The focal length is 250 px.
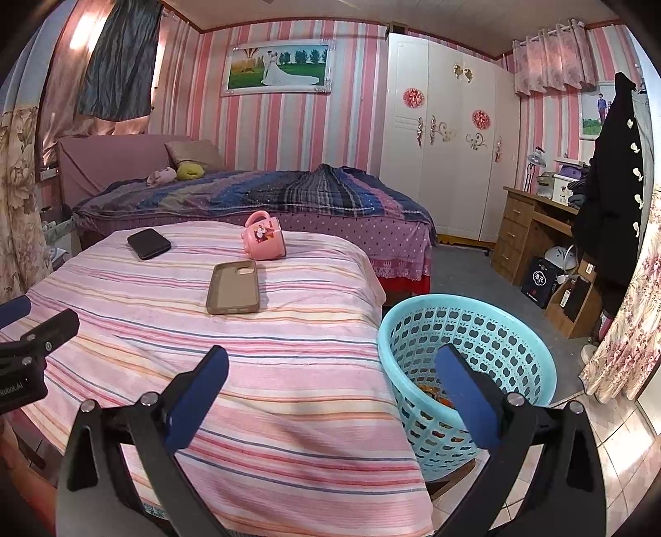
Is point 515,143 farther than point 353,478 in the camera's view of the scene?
Yes

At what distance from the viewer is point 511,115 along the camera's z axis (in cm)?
183.2

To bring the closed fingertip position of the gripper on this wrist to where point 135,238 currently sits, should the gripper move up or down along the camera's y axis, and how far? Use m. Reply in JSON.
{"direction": "up", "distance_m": 0.116}

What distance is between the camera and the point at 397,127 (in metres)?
1.996

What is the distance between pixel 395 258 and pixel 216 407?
3.073 feet

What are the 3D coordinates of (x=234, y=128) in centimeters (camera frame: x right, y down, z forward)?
(-114.4, -168.4, 251.5)

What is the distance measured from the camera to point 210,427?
0.162 m

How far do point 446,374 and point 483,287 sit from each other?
1.792 m

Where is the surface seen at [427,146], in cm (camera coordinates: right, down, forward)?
(90.1, -117.0, 205.5)

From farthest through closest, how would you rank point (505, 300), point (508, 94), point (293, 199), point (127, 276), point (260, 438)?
point (508, 94)
point (505, 300)
point (293, 199)
point (127, 276)
point (260, 438)

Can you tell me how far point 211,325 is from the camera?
0.924ft

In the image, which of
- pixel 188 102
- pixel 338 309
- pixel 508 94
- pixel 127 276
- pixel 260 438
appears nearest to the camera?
pixel 260 438

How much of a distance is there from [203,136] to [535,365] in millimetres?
3433

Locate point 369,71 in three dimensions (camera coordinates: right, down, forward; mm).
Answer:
(440, -2278, 2220)

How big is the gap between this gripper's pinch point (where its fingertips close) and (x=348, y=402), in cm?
10.5

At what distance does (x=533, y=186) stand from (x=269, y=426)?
2.665 metres

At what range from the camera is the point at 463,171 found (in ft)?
6.992

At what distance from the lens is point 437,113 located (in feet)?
6.287

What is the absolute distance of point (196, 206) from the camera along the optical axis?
0.989m

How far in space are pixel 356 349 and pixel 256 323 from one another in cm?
12.3

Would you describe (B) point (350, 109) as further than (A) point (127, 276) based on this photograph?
Yes

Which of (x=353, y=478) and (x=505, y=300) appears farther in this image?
(x=505, y=300)

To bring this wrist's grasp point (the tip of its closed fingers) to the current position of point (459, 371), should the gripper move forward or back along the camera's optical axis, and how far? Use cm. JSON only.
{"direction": "back", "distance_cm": 4.2}

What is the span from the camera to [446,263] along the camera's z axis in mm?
1914

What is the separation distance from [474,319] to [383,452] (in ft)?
0.933

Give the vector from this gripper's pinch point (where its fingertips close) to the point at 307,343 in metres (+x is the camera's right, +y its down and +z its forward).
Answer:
(-0.026, 0.042, 0.139)

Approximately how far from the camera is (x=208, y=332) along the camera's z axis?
269 mm
